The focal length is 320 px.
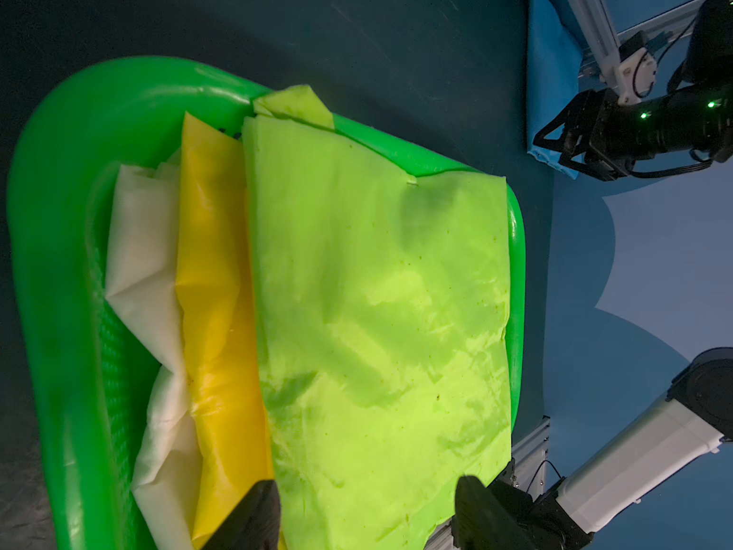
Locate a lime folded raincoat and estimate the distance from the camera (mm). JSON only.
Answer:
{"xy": [379, 313], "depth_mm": 173}

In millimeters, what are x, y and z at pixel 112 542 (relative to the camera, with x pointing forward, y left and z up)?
(121, 98, -97)

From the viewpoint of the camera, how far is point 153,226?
141 mm

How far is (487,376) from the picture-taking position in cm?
24.2

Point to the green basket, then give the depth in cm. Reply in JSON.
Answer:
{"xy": [53, 239], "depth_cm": 10.4}

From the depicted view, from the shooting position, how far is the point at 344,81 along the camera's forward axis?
0.285m

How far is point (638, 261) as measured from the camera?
60.8 centimetres

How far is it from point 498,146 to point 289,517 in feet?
1.652

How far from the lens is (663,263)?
0.584 m

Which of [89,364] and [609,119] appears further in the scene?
[609,119]

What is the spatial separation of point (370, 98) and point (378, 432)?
0.891 ft

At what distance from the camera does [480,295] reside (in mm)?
235

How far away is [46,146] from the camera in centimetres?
10.1

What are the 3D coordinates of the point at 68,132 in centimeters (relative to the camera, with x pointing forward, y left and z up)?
(10.4, 9.4, 4.2)

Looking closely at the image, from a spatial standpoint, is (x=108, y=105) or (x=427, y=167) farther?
(x=427, y=167)

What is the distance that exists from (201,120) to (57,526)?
15.0 centimetres

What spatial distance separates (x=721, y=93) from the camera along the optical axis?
300 millimetres

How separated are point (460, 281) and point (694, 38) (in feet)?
1.184

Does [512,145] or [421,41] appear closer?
[421,41]
